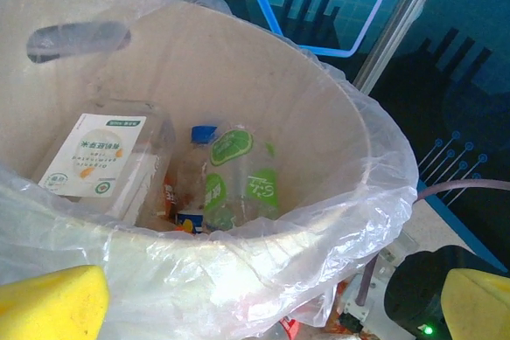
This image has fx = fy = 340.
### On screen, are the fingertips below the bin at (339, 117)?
yes

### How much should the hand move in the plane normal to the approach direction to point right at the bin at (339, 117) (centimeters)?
5 centimeters to the right / 2 centimeters down

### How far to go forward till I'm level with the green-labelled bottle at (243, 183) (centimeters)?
18 centimeters

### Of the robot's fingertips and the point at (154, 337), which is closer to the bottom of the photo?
the point at (154, 337)

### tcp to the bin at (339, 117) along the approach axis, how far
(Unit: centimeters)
19 centimeters

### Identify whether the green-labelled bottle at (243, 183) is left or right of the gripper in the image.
left

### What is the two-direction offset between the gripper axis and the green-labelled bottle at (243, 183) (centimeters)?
3 centimeters to the left / 7 centimeters down

